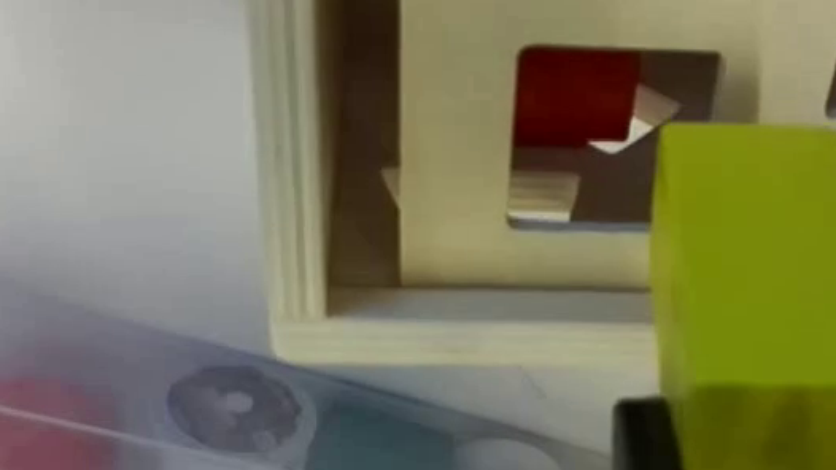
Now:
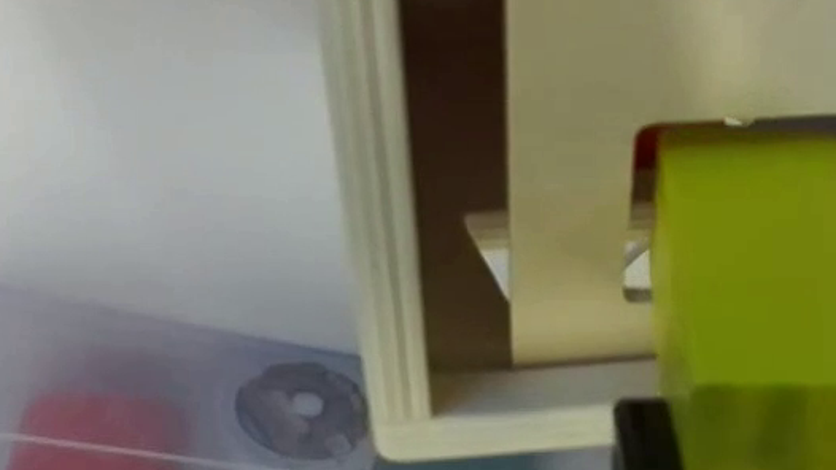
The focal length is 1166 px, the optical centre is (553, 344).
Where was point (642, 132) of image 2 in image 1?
[525, 51]
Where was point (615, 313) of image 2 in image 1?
[497, 238]
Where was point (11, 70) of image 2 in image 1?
out of view
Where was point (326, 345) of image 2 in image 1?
[263, 351]
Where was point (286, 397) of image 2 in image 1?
[218, 394]
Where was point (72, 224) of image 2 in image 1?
[25, 210]
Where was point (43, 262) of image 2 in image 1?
out of view
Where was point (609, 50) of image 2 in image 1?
out of view
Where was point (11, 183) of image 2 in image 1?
out of view
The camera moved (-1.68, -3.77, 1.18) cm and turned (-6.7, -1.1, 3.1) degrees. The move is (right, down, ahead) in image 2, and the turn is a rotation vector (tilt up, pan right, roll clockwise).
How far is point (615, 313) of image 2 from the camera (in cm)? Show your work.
Same point in image 1: (497, 238)
Lens distortion: small
Without the rotation = (497, 238) rotated by (6.7, 1.1, -3.1) degrees = (509, 101)
Shift in y = 101 - 313 = -212 px
Pixels from centre = 101 - 344 = -243 px
Depth = (focal length · move down - pixels from centre · move ahead) / shift = (1166 · (-3.77) - (-243) · 1.18) / (-212) = (-4395.82 - (-286.74)) / (-212) = -4109.08 / (-212) = 19.4 cm
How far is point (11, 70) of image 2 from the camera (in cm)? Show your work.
Same point in image 1: out of view, so can't triangulate
Depth by eye ≈ 29.6 cm
